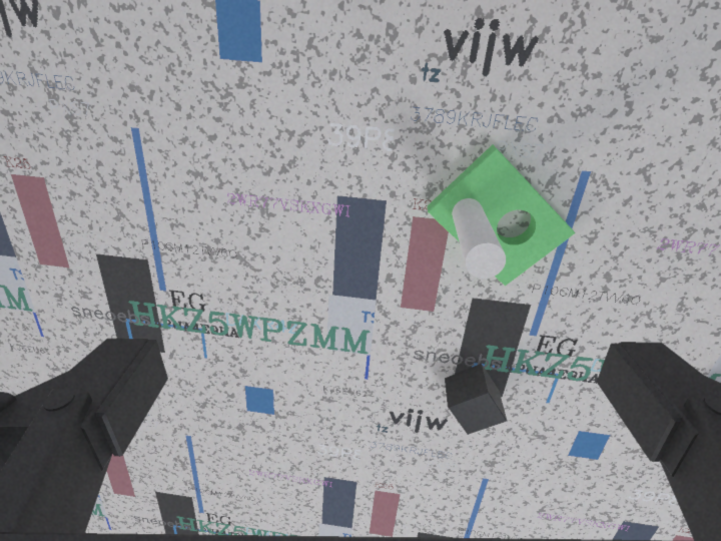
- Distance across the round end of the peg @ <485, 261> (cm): 1.5 centimeters
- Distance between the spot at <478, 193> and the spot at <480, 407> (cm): 13.0 centimeters
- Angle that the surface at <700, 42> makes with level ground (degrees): 0 deg
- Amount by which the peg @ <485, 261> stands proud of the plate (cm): 5.8 centimeters
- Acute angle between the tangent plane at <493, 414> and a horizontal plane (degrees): 0 deg
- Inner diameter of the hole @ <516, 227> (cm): 2.0 centimeters
